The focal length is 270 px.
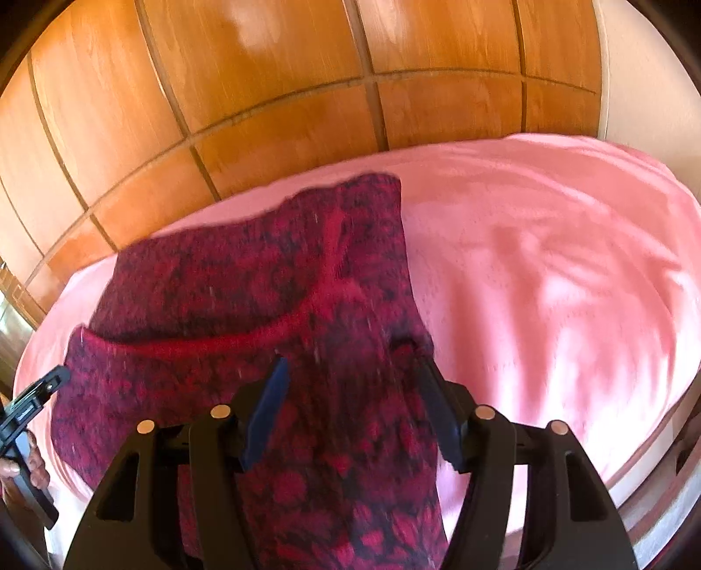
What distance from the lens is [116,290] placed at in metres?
0.238

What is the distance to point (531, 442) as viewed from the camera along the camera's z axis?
0.205ft

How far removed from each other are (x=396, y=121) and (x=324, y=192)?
33.3cm

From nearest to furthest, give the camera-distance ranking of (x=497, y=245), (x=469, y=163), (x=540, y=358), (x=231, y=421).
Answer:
(x=231, y=421)
(x=540, y=358)
(x=497, y=245)
(x=469, y=163)

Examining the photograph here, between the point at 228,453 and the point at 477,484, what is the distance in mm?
66

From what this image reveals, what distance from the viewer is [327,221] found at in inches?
8.10

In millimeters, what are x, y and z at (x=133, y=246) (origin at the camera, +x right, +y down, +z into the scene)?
(-288, -62, 276)

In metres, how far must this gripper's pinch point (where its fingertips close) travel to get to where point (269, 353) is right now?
0.060

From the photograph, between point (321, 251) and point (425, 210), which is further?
point (425, 210)

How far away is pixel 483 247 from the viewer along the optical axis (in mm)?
226

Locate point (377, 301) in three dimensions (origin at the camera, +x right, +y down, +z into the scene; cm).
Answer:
(1.8, 0.5, 16.7)

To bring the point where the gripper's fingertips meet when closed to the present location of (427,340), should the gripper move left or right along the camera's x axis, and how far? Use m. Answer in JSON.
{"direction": "right", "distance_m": 0.049}

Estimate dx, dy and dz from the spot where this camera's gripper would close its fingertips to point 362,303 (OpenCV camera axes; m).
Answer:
(0.007, -0.030, 0.031)

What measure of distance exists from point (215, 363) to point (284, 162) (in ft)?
1.415

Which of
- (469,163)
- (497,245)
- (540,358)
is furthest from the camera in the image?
(469,163)

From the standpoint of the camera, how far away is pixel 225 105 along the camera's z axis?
1.212ft

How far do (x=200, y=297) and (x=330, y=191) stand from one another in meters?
0.144

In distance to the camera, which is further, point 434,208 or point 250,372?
point 434,208

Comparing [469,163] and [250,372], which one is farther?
[469,163]

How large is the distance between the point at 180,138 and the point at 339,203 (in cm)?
43.2

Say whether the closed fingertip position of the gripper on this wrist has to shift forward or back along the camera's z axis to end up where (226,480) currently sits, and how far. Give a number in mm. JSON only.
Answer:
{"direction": "back", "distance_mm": 81}

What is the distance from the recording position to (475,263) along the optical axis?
216mm

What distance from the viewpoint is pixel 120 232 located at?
0.498 metres

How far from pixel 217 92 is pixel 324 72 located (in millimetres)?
196

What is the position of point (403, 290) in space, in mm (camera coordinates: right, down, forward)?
(36, -1, 174)

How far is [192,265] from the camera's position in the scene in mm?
221

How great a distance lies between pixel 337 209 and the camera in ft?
0.694
